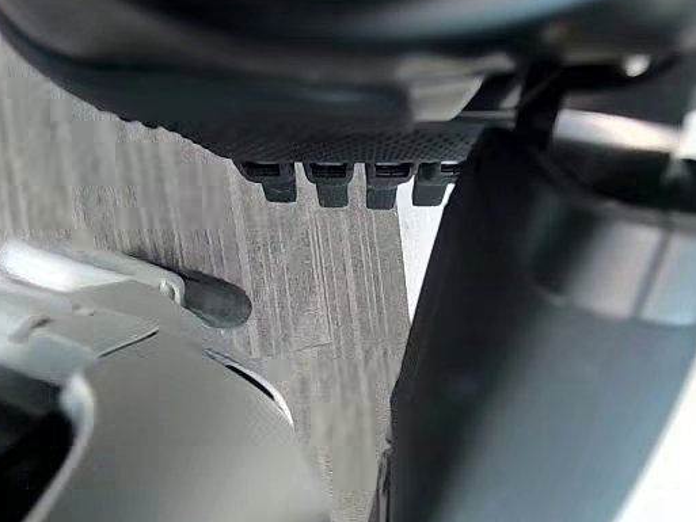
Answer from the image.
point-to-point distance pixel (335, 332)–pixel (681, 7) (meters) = 0.627
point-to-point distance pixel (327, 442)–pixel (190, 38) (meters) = 0.660
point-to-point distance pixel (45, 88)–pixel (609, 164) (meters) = 0.660
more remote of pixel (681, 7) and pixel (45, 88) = pixel (45, 88)
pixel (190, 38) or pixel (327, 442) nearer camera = pixel (190, 38)
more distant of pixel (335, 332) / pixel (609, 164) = pixel (335, 332)
